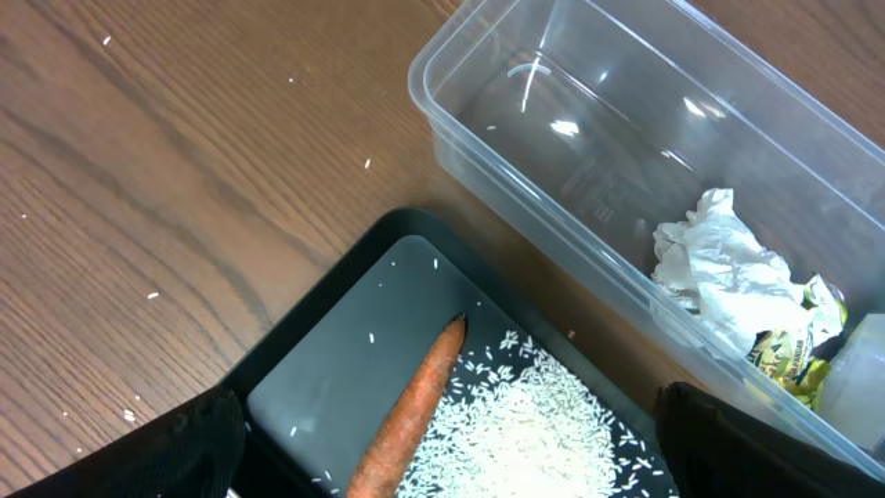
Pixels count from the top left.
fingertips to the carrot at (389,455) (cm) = 19.1
